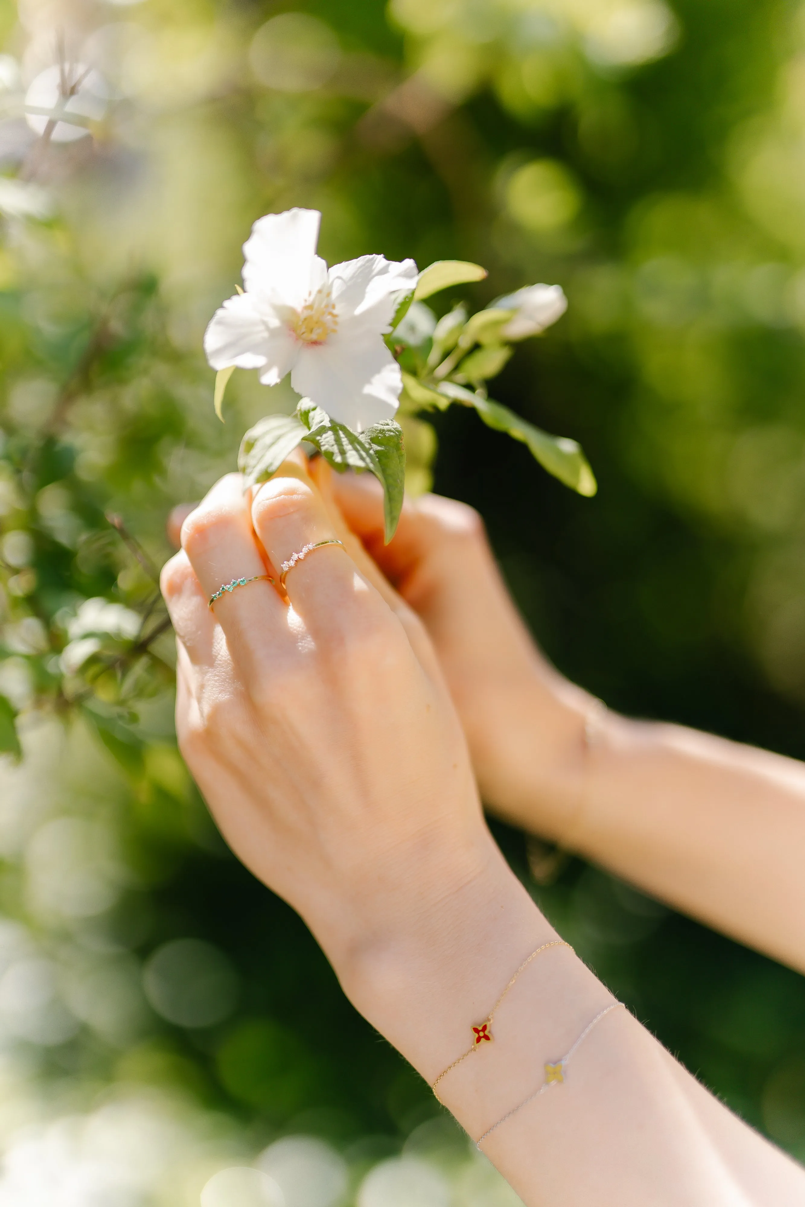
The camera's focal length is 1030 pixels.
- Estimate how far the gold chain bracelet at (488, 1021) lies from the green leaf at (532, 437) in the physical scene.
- 0.158 m.
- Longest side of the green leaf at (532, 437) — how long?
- 0.052 m.
